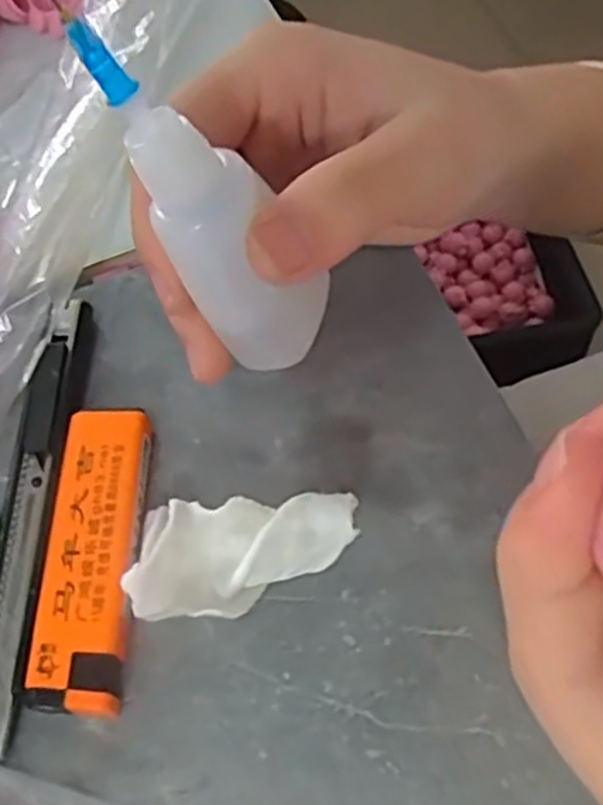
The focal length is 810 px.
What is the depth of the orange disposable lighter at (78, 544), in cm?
21.1
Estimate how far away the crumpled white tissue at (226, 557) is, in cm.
20.1
